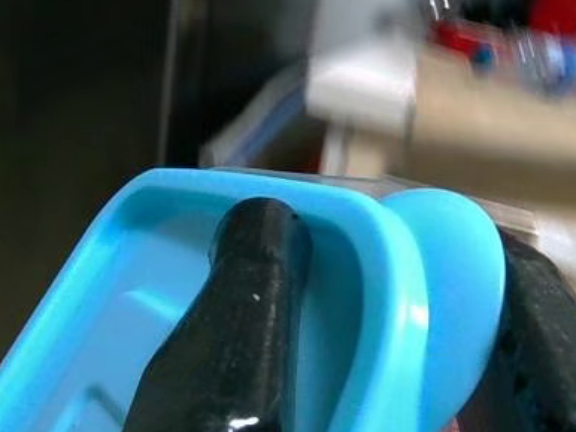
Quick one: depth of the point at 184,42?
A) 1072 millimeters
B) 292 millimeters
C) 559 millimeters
C)
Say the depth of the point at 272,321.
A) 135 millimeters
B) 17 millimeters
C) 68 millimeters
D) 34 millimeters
C)
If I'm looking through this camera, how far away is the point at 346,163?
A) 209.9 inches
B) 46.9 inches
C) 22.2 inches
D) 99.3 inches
C)
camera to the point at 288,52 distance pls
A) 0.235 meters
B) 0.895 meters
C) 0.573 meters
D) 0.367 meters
B)
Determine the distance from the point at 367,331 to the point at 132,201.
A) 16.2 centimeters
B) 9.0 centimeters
B)
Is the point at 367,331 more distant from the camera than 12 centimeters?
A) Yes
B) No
B)
